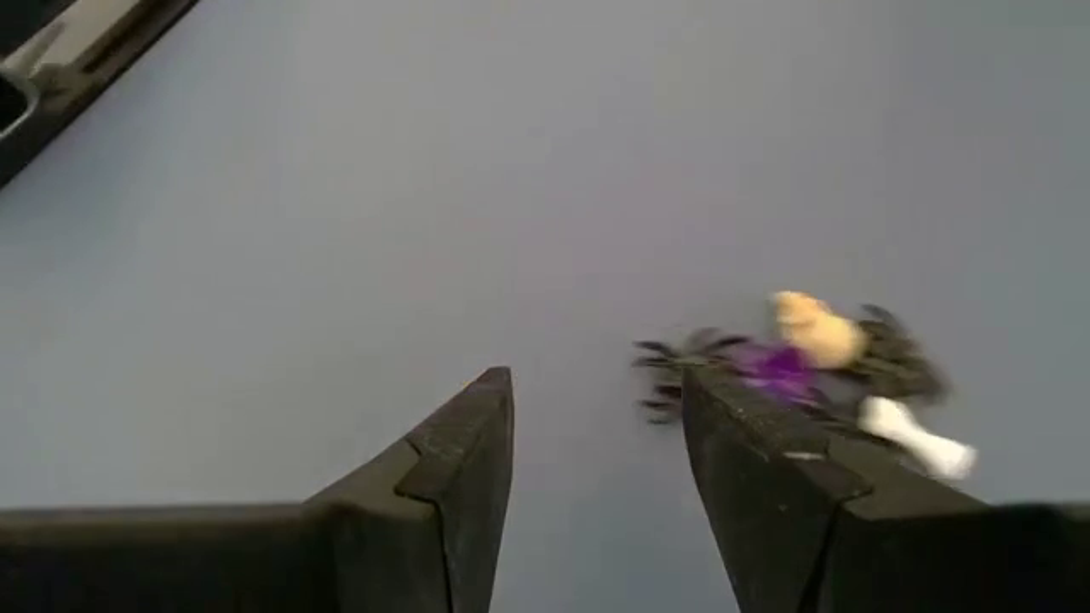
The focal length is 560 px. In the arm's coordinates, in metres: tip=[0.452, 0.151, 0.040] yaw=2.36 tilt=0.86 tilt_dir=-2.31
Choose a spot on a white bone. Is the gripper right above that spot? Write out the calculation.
White bone: pixel (947, 458)
Going straight down, the gripper lands at: (594, 449)
Offset right in the picture ~ 0.086 m
Offset up in the picture ~ -0.005 m
Picture right, in the arm's axes = (cos(yaw), sin(yaw)) = (cos(2.36), sin(2.36)) = (-0.710, 0.704)
Picture up, in the arm's axes = (-sin(yaw), cos(yaw)) = (-0.704, -0.710)
Move = offset right * picture right + offset up * picture up = 0.086 * (-0.710, 0.704) + (-0.005) * (-0.704, -0.710) = (-0.058, 0.064) m
Target = tip + move = (0.452, 0.151) + (-0.058, 0.064) = (0.394, 0.215) m
Distance to move = sqrt((-0.058)**2 + 0.064**2) = 0.086 m
Lined up (within 0.02 m)? 0.086 >= 0.02, so no
